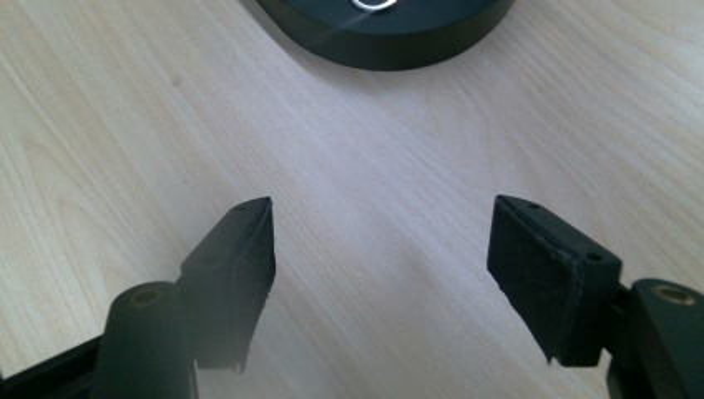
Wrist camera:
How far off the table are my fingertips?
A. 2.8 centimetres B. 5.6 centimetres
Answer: B
